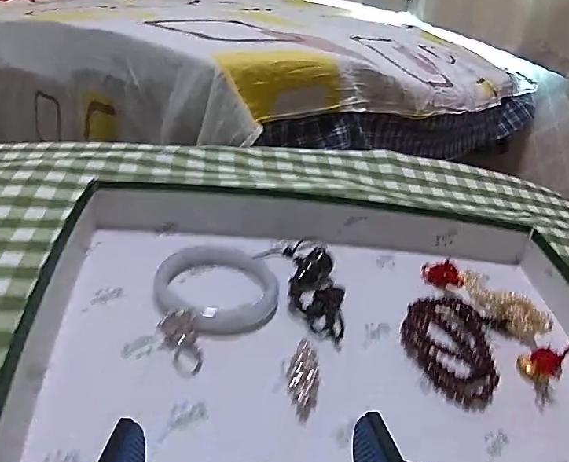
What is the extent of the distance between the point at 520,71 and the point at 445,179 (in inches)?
53.10

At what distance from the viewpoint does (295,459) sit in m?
0.182

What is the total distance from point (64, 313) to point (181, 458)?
0.106 m

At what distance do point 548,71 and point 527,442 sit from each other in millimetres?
1651

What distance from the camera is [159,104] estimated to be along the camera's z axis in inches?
22.79

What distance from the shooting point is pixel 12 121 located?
86.5cm

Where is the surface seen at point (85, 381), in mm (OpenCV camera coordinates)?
(-90, 66, 196)

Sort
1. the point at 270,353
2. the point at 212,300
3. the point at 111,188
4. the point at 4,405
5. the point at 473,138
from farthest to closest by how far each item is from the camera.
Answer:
the point at 473,138, the point at 111,188, the point at 212,300, the point at 270,353, the point at 4,405

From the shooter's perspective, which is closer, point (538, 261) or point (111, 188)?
point (111, 188)

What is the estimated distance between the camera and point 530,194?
56.8 centimetres

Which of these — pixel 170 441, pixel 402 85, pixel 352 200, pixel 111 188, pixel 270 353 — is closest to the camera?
pixel 170 441

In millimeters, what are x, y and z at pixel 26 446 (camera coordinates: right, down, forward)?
(-104, 84, 159)

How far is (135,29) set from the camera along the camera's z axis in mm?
644

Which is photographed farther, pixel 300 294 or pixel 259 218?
pixel 259 218

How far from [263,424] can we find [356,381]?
0.180ft

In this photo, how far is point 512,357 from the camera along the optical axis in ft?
0.859

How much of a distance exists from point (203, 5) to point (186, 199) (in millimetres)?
1079

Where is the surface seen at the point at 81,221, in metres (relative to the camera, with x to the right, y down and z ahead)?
(-0.120, -0.009, 0.270)

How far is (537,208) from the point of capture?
54.1cm

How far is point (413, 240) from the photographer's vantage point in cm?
34.0

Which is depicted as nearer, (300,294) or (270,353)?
(270,353)

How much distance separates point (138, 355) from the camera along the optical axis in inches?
8.50

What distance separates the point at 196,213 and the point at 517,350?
0.727 feet
